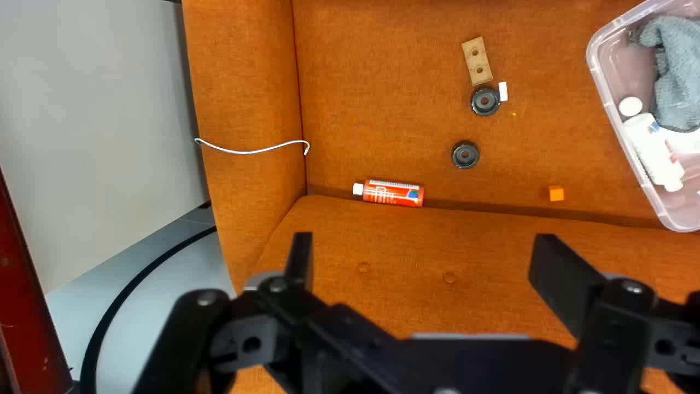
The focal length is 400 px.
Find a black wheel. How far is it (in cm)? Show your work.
Pixel: (465, 155)
Edge pixels: (451, 155), (479, 155)
Size in pixels = 479 − 451 = 28 px
True size ≈ 6.1 cm
Distance from the camera = focal length × true size ÷ size in pixels = 400 × 6.1 ÷ 28 = 87.1 cm
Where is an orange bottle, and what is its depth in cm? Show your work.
Pixel: (391, 192)
Edge pixels: (353, 188), (423, 196)
Size in pixels = √((423 − 353)² + (196 − 188)²) = 70 px
True size ≈ 17.2 cm
Distance from the camera = focal length × true size ÷ size in pixels = 400 × 17.2 ÷ 70 = 98.3 cm
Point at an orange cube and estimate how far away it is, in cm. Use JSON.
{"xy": [556, 192], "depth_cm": 88.6}
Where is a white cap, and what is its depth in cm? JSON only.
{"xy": [357, 189], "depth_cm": 98.8}
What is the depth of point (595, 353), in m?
0.08
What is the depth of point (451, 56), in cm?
84.8
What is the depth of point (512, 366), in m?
0.09
